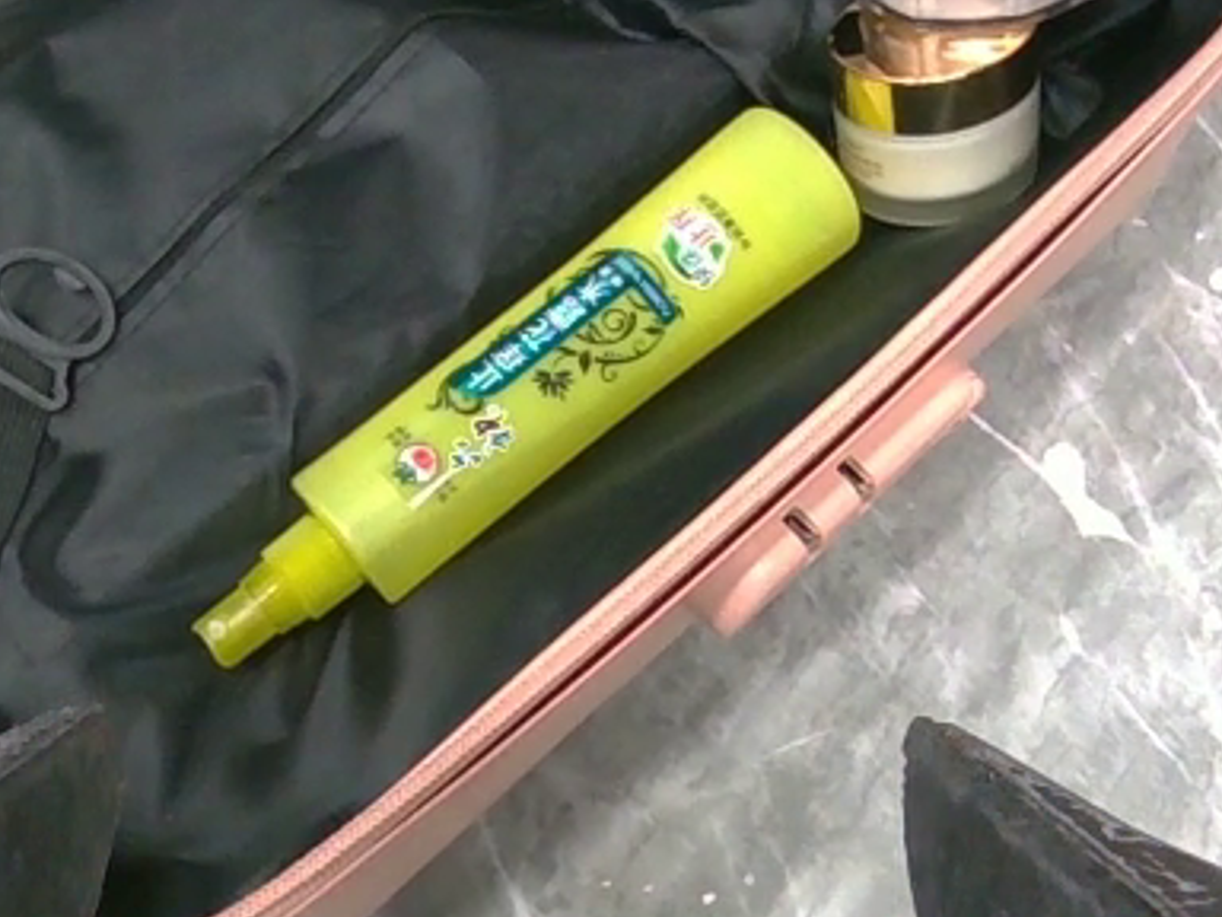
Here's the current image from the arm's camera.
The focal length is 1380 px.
### If this image were displayed normally, would the pink-lidded jar show up on the left or right half?
right

### Which edge should a side-to-side scan start from, left or right, if the pink-lidded jar is meant to come after the yellow-green spray bottle at (564,390)?
left

